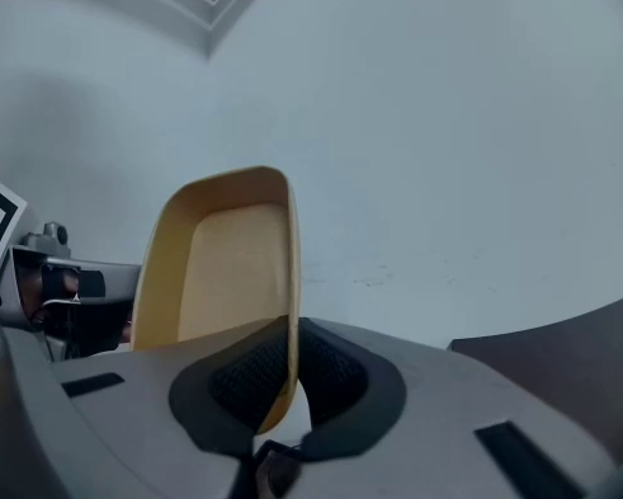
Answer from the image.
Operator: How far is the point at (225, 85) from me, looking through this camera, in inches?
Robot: 17.1 in.
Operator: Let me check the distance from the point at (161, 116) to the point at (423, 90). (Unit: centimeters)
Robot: 67.8 cm.
